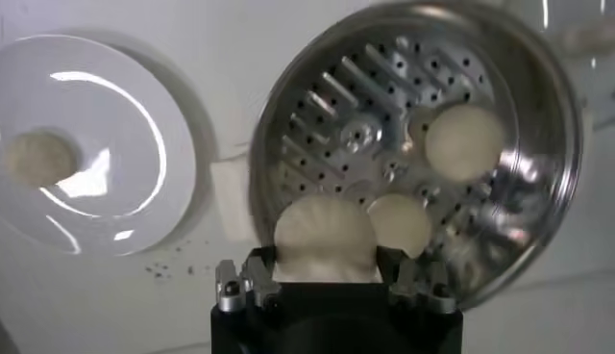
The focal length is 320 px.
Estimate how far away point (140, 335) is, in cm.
56.9
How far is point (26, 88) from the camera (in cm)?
43.0
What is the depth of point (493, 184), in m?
0.35
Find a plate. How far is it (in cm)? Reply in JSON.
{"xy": [80, 93], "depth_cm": 43.7}
